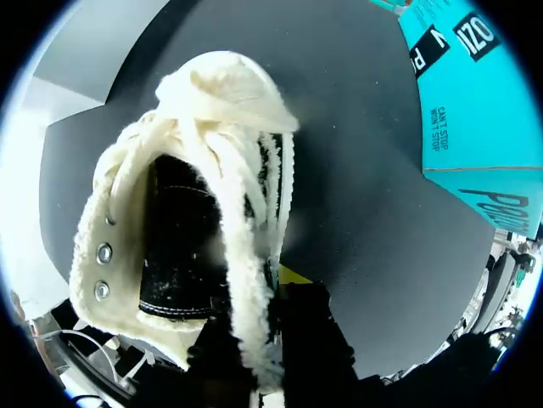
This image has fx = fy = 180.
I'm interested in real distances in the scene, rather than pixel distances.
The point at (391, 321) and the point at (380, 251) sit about 12.2 centimeters from each other.
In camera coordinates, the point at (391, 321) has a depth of 15.6 centimeters.
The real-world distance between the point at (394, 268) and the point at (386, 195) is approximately 8.1 centimeters.
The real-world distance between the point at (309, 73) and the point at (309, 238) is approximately 14.7 centimeters.
